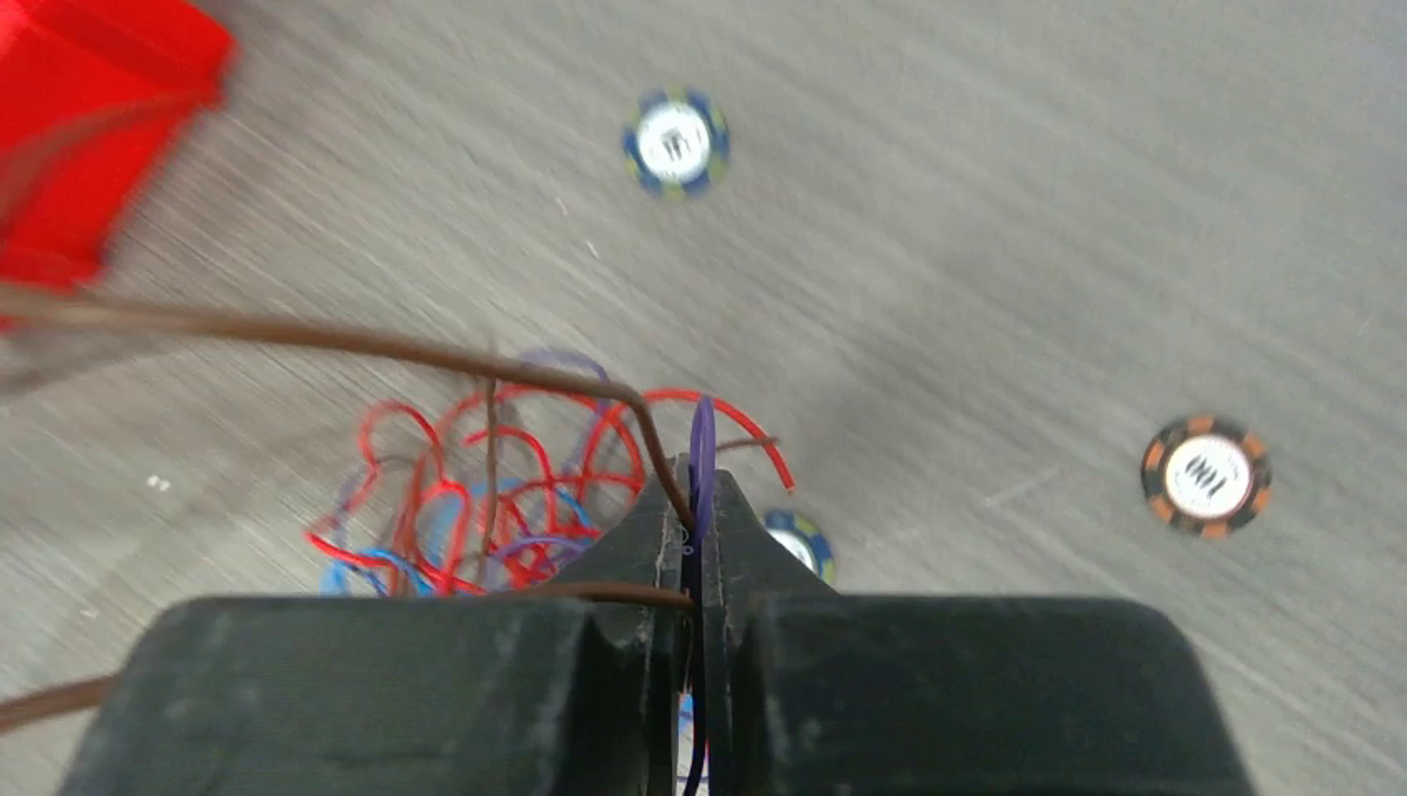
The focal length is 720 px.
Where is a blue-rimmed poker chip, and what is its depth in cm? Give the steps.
Position in the image: (676, 131)
Edges: (676, 88), (676, 198)
Size in pixels = 198 - 88 = 110 px
Real size ~ 4.3 cm
Depth = focal length * real size / size in pixels = 720 * 4.3 / 110 = 28.1 cm
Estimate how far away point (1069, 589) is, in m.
0.249
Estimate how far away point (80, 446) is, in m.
0.300
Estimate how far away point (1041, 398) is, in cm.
25.3
